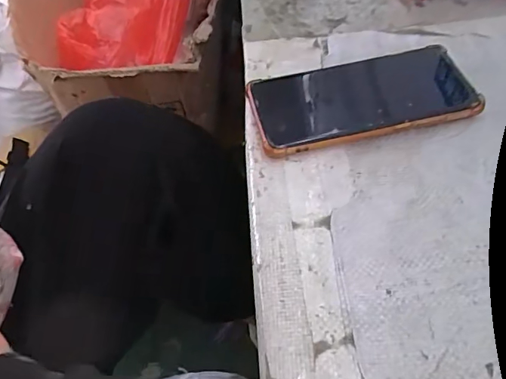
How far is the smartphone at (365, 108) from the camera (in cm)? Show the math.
Opposite edges: (255, 121), (466, 77)
Real size across the line of sight: about 16.4 cm
Size in the image = sqrt((466 - 255)^2 + (121 - 77)^2) = 216 px
Focal length: about 440 px
Depth = focal length * real size / size in the image = 440 * 16.4 / 216 = 33.4 cm
